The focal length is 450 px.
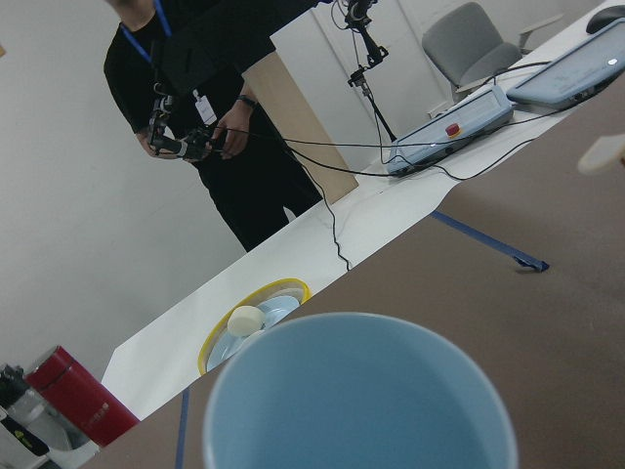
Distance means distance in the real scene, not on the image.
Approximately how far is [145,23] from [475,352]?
1.48 meters

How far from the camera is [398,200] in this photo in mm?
966

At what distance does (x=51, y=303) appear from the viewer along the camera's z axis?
92.92 inches

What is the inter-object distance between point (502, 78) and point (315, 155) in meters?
0.56

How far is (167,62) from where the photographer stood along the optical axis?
103.5cm

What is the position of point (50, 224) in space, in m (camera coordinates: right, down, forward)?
(-1.311, -0.061, 2.262)

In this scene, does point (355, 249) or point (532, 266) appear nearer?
point (532, 266)

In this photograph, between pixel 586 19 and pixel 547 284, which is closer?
pixel 547 284

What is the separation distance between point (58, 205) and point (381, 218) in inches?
75.51

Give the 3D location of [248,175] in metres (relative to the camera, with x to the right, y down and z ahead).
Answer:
(-0.213, -0.203, 1.508)

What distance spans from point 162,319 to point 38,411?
52.9 centimetres

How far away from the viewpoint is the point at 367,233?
0.93 metres

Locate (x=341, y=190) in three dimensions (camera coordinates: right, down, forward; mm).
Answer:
(75, -121, 1186)

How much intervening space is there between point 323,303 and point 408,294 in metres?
0.13

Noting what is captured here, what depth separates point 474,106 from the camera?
3.574ft

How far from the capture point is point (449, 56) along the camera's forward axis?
6.308 feet

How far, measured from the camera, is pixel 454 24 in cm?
193.4

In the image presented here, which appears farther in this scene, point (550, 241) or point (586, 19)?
point (586, 19)

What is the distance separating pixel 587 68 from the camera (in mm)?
888

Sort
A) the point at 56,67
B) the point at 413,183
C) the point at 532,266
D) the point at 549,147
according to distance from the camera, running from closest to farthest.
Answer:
the point at 532,266, the point at 549,147, the point at 413,183, the point at 56,67

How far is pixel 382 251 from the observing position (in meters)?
0.59

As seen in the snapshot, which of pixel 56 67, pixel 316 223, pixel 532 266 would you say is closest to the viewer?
pixel 532 266

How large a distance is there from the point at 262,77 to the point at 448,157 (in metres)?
0.47
